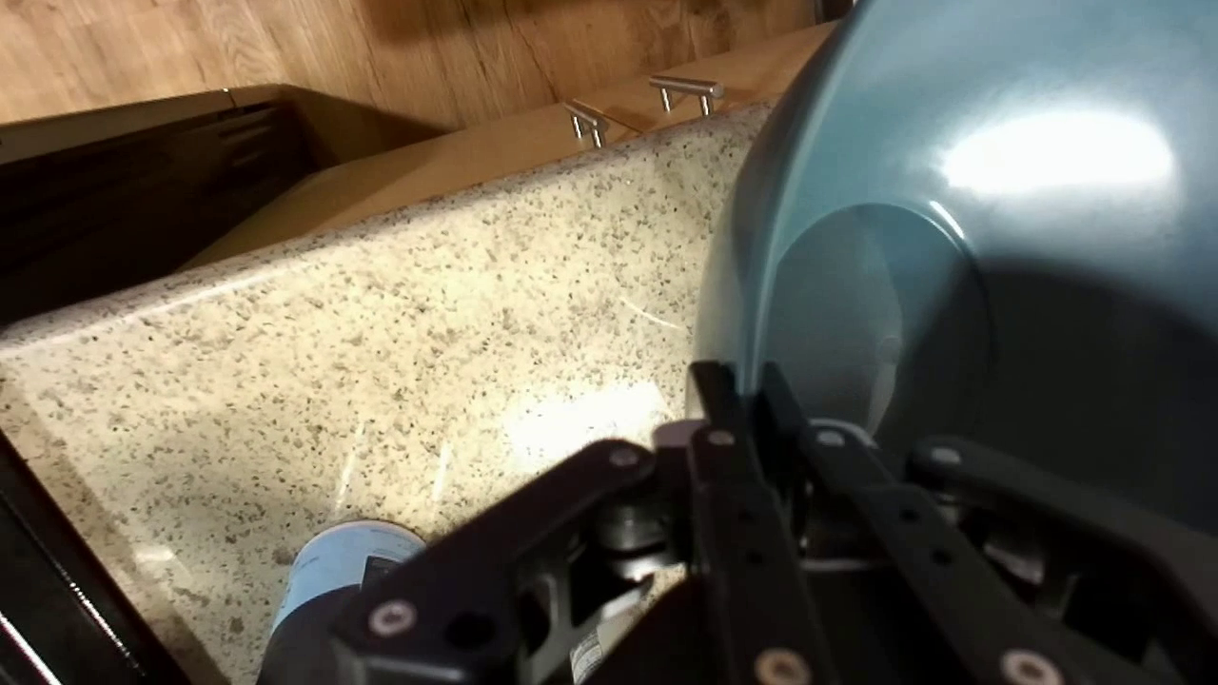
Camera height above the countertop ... 36.1 cm
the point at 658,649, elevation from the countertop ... 29.9 cm
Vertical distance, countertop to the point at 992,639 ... 31.2 cm
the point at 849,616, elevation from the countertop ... 29.9 cm
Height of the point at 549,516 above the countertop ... 27.4 cm
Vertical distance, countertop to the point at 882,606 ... 29.8 cm
